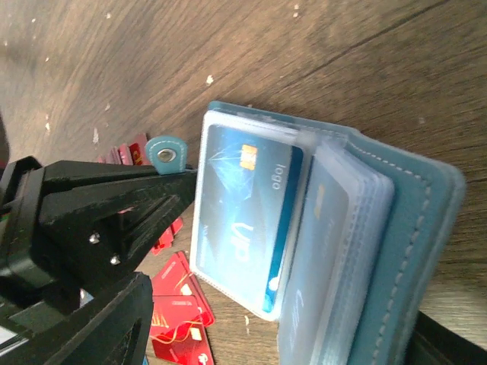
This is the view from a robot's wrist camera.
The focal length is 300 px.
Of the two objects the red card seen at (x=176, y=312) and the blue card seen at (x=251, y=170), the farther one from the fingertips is the red card.
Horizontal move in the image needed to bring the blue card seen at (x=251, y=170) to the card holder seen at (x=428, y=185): right.
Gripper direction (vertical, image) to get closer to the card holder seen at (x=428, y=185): up.
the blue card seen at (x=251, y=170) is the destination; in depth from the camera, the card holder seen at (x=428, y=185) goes farther
